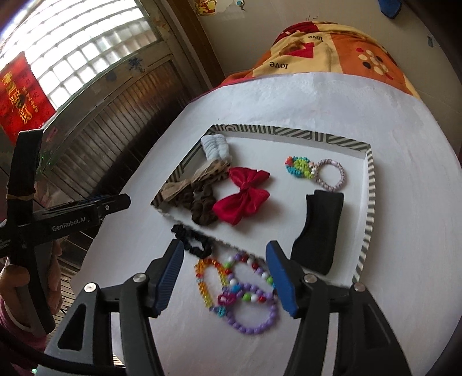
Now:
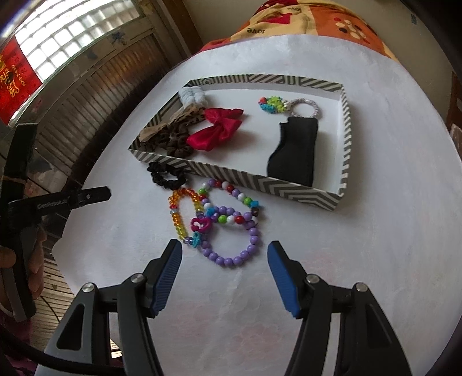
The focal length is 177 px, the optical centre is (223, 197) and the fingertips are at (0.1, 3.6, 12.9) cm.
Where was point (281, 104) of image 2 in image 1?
[309, 170]
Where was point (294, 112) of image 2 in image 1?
[320, 179]
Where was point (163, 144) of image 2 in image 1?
[187, 204]
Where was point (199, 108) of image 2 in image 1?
[223, 166]
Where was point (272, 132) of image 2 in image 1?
[298, 202]
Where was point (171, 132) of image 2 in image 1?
[194, 189]
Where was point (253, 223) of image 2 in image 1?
[274, 301]
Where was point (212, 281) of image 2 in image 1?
[233, 344]
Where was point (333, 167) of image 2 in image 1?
[352, 253]
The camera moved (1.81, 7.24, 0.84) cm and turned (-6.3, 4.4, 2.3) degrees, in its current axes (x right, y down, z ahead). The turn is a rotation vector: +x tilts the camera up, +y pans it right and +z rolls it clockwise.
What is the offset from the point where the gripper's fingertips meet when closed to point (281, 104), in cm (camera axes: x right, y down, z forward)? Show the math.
Same point in image 1: (309, 170)
Lens distortion: too large to triangulate
Depth ≈ 24.1 cm
Right of the camera ≈ 9.2 cm
Down from the camera ≈ -14.7 cm
Offset = (right, down, depth) − fingertips = (9.2, -14.7, 24.1) − (0.1, 3.6, 12.9) = (9.1, -18.3, 11.2) cm
Between the fingers? no
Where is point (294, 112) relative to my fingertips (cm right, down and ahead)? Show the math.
Same point in image 1: (320, 179)
Lens distortion: too large to triangulate
Depth ≈ 23.6 cm
Right of the camera ≈ 11.0 cm
Down from the camera ≈ -13.1 cm
Offset = (right, down, depth) − fingertips = (11.0, -13.1, 23.6) − (0.1, 3.6, 12.9) = (10.9, -16.7, 10.7) cm
Between the fingers? no
